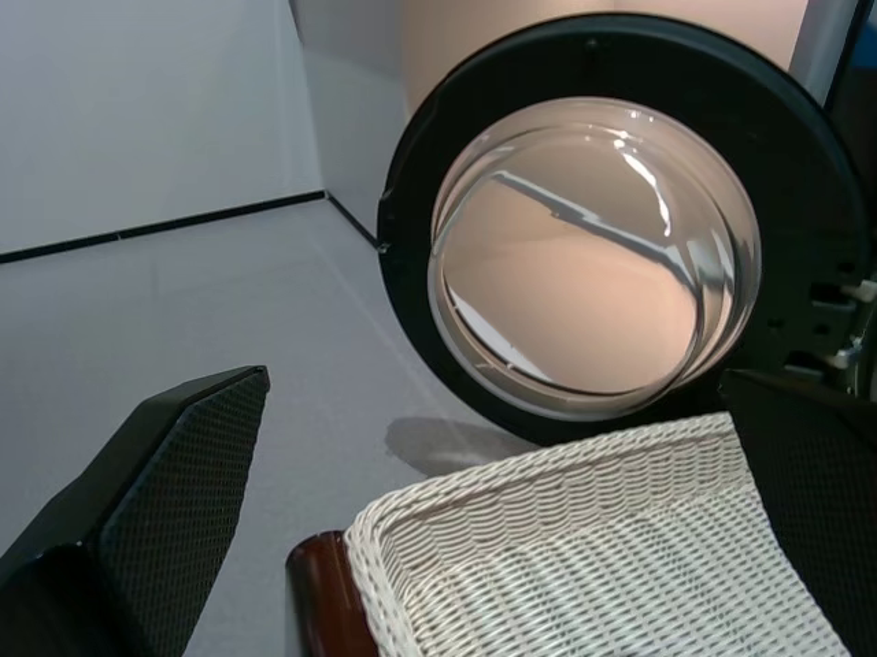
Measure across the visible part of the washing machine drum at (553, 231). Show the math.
Real span: about 39.2 cm
Endpoints: (383, 266), (851, 171)
Span in pixels = sqrt((851 - 383)^2 + (266 - 171)^2) = 478 px
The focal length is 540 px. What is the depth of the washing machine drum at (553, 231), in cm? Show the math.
Distance from the camera = focal length * real span / span in pixels = 540 * 39.2 / 478 = 44.3 cm
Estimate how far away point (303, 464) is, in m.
0.852
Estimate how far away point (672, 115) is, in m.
0.377
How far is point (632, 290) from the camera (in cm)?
43.1
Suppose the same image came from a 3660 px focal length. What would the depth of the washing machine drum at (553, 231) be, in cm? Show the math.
Distance from the camera = focal length * real span / span in pixels = 3660 * 39.2 / 478 = 300.2 cm
